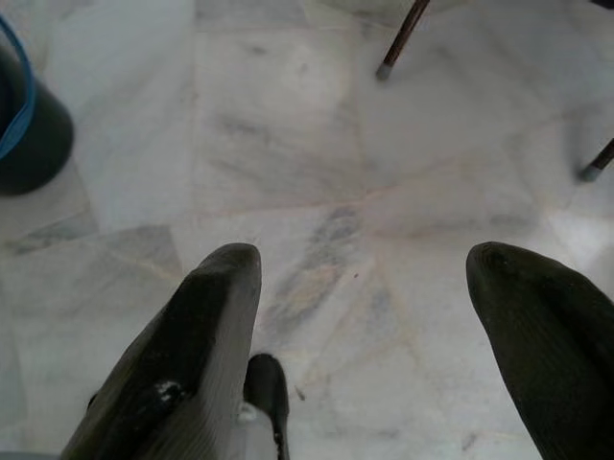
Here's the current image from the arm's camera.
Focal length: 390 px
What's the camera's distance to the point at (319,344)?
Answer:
0.659 m.
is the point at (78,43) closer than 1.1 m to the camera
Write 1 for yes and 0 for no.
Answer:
1
